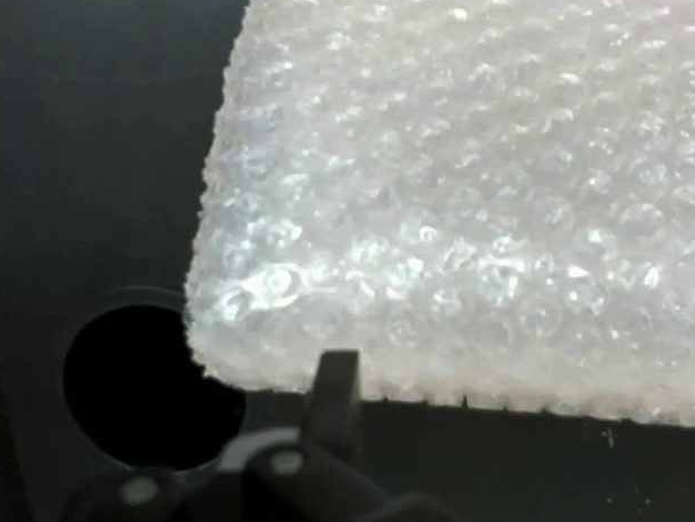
### Tell me: the point at (163, 498) or the point at (58, 99), which is nearer the camera?
point at (163, 498)

### Range to the point at (159, 282)? I need it in inches. Leave out the unit.
12.8

### Distance from the point at (58, 99) to the point at (159, 282)? I need it in inches. Leave out the unit.
2.9

### the camera and the point at (189, 64) more than 5.2 in apart?
yes

### Compute the depth of the point at (150, 285) in camera coordinates. I need it in inches. Leave out the unit.
12.8

### Need depth of the point at (399, 418) from the camera. I need it in inches. Leave out the unit.
13.0

### Depth to the point at (8, 250), please. I need it in inches. Leave out the unit.
12.9

